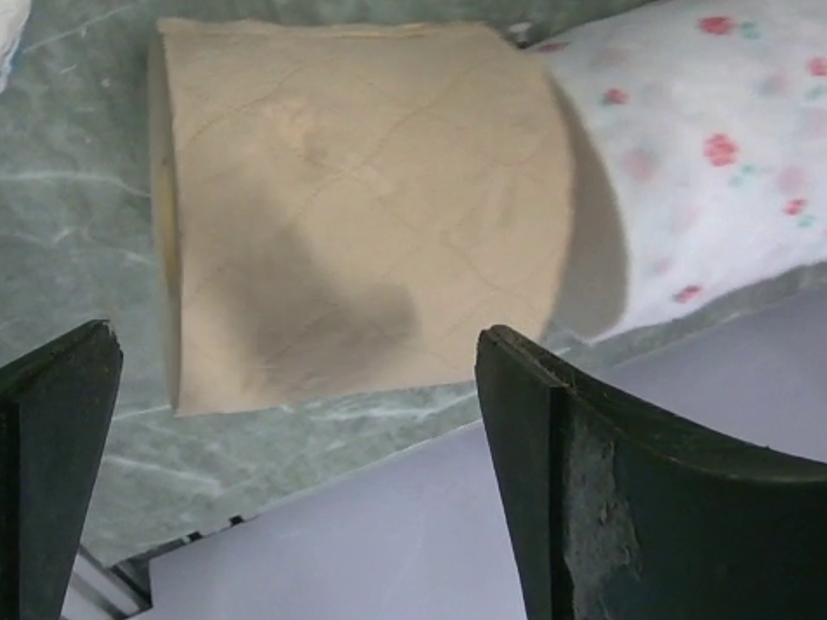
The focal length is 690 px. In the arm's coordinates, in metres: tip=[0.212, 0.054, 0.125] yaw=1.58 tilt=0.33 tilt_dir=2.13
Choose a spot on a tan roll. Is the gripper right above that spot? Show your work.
Tan roll: at (355, 212)
Going straight down, the gripper lands at: (291, 278)
Offset right in the picture ≈ 0.018 m
Offset up in the picture ≈ 0.011 m
Picture right, in the arm's axes = (cos(yaw), sin(yaw)) = (cos(1.58), sin(1.58)) = (-0.009, 1.000)
Picture up, in the arm's axes = (-sin(yaw), cos(yaw)) = (-1.000, -0.009)
Move = offset right × picture right + offset up × picture up = 0.018 × (-0.009, 1.000) + 0.011 × (-1.000, -0.009) = (-0.011, 0.018) m
Goal = tip + move = (0.212, 0.054) + (-0.011, 0.018) = (0.201, 0.072) m
Distance to move = √((-0.011)² + 0.018²) = 0.021 m
Lined up (within 0.02 m)? 0.021 ≥ 0.02, so no
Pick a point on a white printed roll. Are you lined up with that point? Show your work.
White printed roll: at (728, 153)
Going straight down, the gripper lands at: (291, 278)
Offset right in the picture ≈ 0.132 m
Offset up in the picture ≈ 0.005 m
Picture right, in the arm's axes = (cos(yaw), sin(yaw)) = (cos(1.58), sin(1.58)) = (-0.009, 1.000)
Picture up, in the arm's axes = (-sin(yaw), cos(yaw)) = (-1.000, -0.009)
Move = offset right × picture right + offset up × picture up = 0.132 × (-0.009, 1.000) + 0.005 × (-1.000, -0.009) = (-0.006, 0.132) m
Goal = tip + move = (0.212, 0.054) + (-0.006, 0.132) = (0.206, 0.186) m
Distance to move = √((-0.006)² + 0.132²) = 0.132 m
Lined up (within 0.02 m)? 0.132 ≥ 0.02, so no
